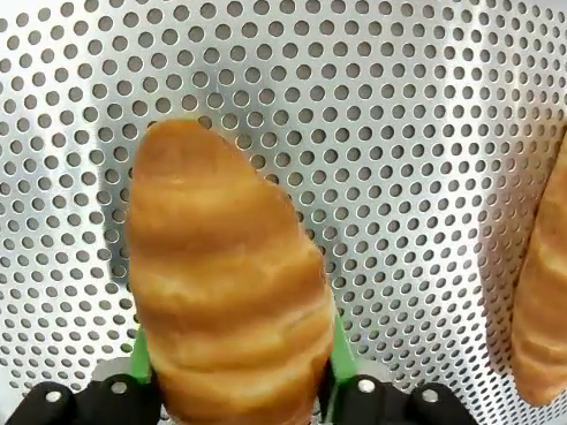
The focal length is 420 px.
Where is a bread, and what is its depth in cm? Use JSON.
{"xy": [235, 302], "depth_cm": 10.0}
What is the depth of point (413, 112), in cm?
13.3
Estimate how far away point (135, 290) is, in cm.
10.7
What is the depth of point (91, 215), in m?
0.14
